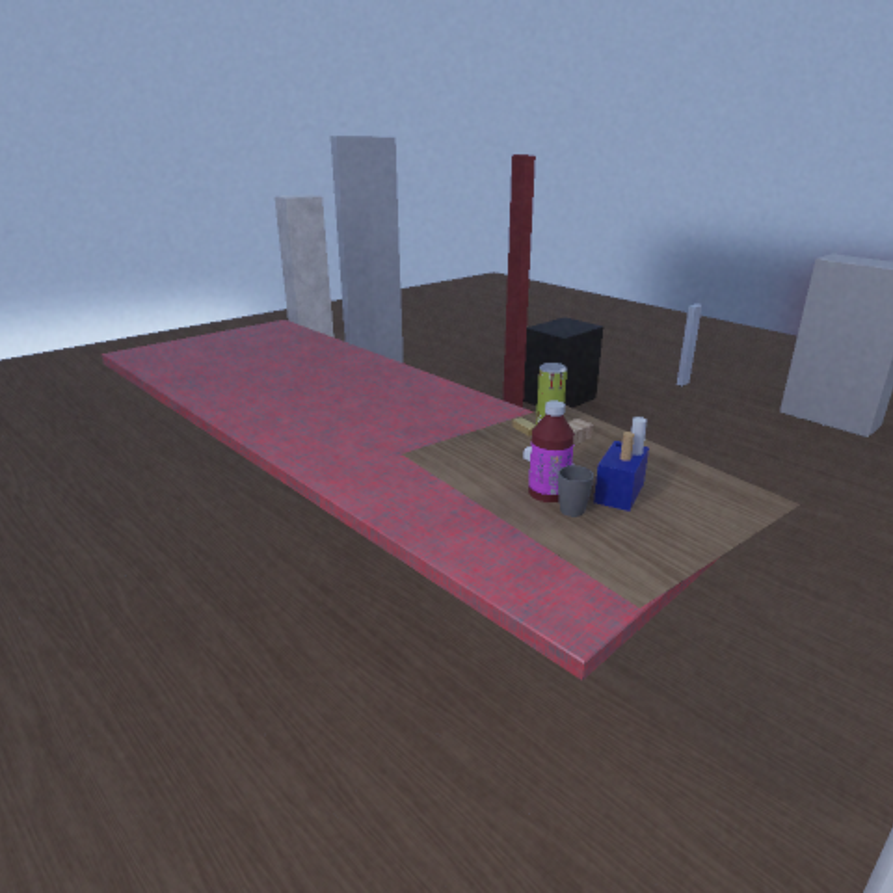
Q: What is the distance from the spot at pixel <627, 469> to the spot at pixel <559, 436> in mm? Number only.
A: 120
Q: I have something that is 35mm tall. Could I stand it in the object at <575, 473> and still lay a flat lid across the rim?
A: yes
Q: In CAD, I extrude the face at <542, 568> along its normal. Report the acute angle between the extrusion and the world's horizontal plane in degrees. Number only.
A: 90
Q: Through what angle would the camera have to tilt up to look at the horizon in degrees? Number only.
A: 26
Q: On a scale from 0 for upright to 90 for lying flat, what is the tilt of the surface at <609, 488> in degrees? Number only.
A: 0
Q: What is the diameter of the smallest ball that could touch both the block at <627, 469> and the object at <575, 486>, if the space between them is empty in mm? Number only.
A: 18
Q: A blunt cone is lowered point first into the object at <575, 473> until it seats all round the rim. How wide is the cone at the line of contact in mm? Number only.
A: 50
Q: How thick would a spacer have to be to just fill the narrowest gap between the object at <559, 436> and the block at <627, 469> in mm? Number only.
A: 44
